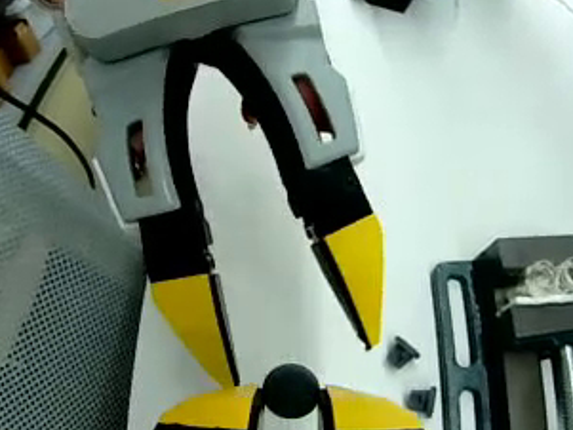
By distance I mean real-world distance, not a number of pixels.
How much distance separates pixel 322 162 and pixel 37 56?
1.82 metres

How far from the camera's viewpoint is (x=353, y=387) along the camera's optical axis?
0.698ft

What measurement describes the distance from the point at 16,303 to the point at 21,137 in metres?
0.10

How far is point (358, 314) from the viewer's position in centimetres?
13.9

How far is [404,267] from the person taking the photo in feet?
0.82

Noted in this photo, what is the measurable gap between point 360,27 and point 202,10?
33.0cm

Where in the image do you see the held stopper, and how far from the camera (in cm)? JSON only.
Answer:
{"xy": [288, 392], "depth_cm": 11.8}

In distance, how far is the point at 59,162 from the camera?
0.22 m

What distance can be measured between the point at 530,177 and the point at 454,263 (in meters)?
0.11

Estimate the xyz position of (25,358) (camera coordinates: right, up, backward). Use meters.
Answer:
(-0.153, -0.087, -0.192)

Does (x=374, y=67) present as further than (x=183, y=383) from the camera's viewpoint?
Yes

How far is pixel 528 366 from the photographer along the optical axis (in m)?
0.18

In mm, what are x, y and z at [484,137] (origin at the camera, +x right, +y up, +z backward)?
(165, 63, -303)

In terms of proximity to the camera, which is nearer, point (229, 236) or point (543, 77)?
point (229, 236)

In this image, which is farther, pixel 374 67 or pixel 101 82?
pixel 374 67

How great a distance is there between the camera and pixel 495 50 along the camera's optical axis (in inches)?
14.46

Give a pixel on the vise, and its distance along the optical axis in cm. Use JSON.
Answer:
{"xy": [532, 370], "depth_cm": 18.3}

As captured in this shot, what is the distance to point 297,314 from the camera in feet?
0.78

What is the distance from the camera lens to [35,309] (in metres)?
0.21
